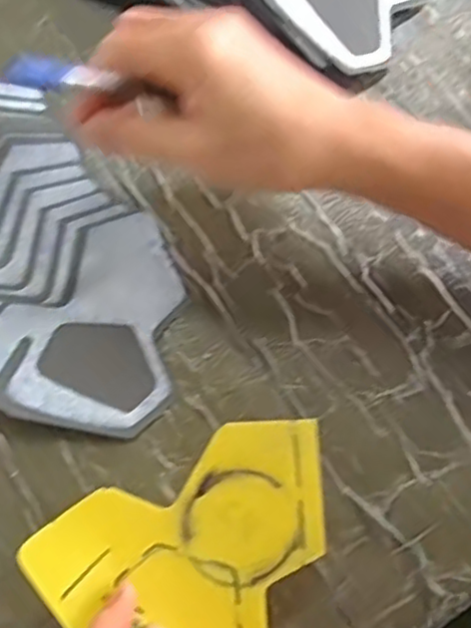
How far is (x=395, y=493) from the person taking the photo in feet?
1.114

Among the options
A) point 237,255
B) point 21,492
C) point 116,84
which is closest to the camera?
point 116,84

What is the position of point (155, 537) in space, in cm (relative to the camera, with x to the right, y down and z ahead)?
(-3.4, 9.4, 28.3)

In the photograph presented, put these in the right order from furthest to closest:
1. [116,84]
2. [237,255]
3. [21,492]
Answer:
[237,255] > [21,492] > [116,84]

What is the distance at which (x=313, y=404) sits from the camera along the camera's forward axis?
350mm

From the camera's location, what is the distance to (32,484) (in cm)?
33.6

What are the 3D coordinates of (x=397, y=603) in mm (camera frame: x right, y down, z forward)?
(75, 136, 325)

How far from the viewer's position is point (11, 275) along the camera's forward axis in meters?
0.340

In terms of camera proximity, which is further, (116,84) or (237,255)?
(237,255)

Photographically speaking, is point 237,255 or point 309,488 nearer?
point 309,488

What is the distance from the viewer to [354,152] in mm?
278

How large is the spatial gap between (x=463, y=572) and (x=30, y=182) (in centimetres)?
29.0

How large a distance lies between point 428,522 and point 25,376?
211 millimetres

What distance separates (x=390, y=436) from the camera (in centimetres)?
34.7

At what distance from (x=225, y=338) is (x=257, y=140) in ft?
0.385

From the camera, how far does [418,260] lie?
37.3cm

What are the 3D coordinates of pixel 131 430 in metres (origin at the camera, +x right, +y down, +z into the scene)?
(-0.053, 0.059, 0.341)

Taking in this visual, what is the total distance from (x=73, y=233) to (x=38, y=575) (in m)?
0.169

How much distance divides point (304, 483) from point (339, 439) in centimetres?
5.9

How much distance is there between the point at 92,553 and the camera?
0.910 ft

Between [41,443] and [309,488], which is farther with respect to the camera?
[41,443]

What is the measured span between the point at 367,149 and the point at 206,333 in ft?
0.430

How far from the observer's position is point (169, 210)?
1.227 ft
